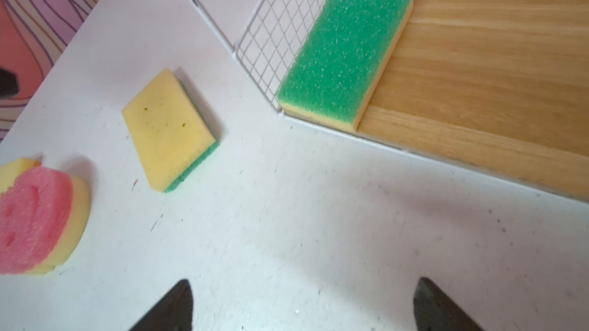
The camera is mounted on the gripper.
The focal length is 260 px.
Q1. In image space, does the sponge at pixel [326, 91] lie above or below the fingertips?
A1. Above.

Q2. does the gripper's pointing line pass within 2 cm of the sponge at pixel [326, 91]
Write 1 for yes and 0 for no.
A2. 0

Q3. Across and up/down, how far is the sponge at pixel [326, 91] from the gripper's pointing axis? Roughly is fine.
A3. 0.02 m to the right and 0.03 m up.

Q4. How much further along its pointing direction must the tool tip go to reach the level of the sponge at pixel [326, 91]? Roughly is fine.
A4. About 0.13 m.

